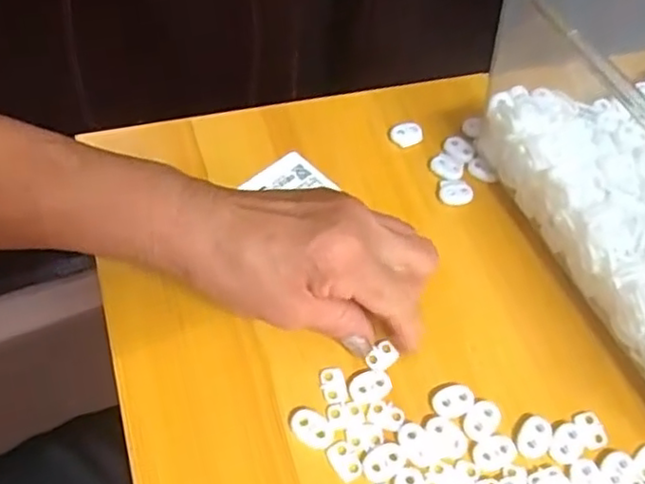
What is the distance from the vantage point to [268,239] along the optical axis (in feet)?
0.979

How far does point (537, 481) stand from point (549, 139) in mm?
190

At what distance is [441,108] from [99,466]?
324 mm

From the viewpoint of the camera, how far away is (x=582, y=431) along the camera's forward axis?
34.6 cm

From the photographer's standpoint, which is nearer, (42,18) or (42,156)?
(42,156)

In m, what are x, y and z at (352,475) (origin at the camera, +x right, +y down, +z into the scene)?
(0.015, 0.114, 0.322)

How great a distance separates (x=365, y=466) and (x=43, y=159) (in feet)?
0.686

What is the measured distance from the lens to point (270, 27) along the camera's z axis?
0.740 meters

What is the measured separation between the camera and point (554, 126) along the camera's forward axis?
39.5cm

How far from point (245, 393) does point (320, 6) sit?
0.511 meters

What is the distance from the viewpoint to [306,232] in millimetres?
295

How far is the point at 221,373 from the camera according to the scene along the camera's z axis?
1.131ft

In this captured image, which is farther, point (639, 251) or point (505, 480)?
point (639, 251)

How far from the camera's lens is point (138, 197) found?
11.52 inches

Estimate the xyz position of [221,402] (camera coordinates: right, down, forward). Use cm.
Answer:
(-5.2, 8.3, 33.8)

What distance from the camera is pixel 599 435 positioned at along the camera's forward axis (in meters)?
0.346

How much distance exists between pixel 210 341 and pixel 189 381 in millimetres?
23

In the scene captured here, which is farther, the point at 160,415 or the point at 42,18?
the point at 42,18

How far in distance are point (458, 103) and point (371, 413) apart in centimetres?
25.0

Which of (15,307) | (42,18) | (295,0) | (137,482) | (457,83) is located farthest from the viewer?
(15,307)

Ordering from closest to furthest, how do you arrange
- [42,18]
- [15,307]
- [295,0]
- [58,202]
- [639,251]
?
[58,202] → [639,251] → [42,18] → [295,0] → [15,307]

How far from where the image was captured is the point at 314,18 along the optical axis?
0.734 meters

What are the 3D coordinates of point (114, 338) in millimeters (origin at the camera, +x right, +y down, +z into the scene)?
(-110, 51, 347)
